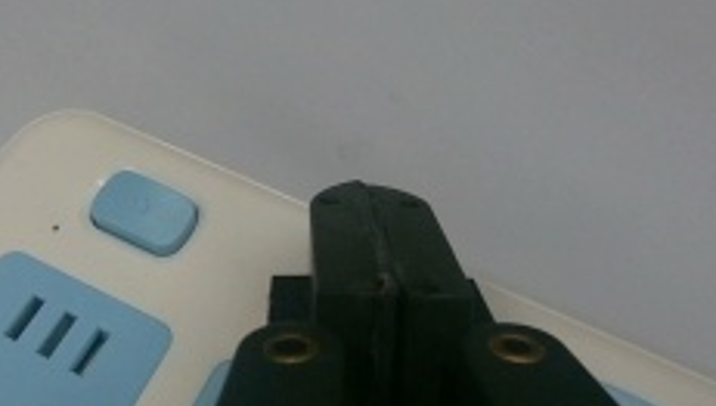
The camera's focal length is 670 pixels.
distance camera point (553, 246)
About 154 mm.
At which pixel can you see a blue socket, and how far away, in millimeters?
(20, 354), 100 mm
